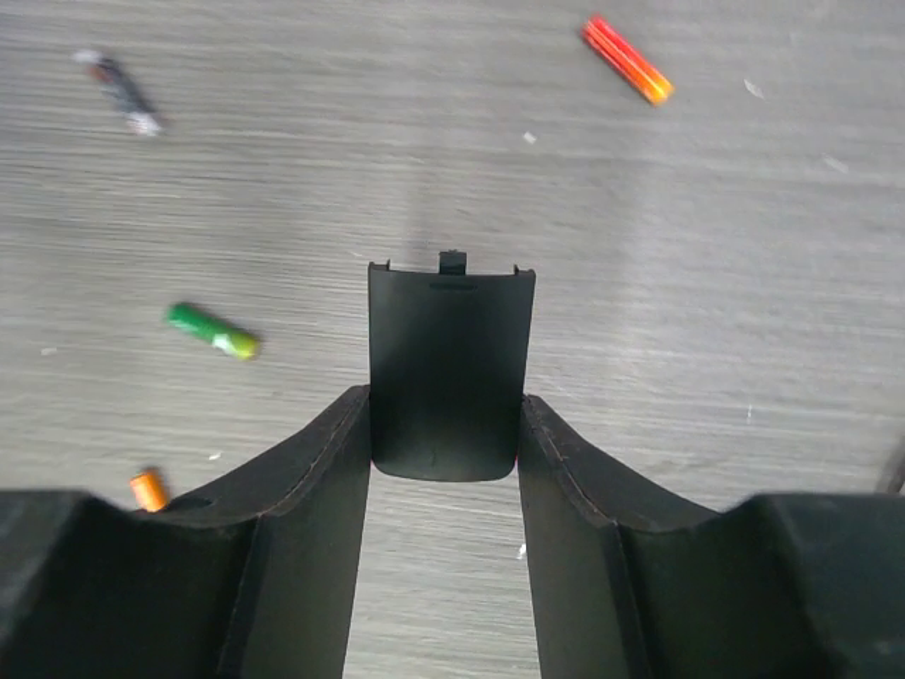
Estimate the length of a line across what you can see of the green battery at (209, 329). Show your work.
True size: about 4.4 cm
Opposite edges: (170, 310), (256, 353)
Size in pixels = sqrt((256 - 170)^2 + (353 - 310)^2) = 96 px
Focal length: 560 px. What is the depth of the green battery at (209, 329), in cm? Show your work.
Depth = focal length * true size / size in pixels = 560 * 4.4 / 96 = 25.7 cm
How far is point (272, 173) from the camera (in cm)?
24.7
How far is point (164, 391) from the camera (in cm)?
26.6
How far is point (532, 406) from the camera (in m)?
0.13
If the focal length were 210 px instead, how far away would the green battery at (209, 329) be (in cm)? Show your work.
Depth = focal length * true size / size in pixels = 210 * 4.4 / 96 = 9.6 cm
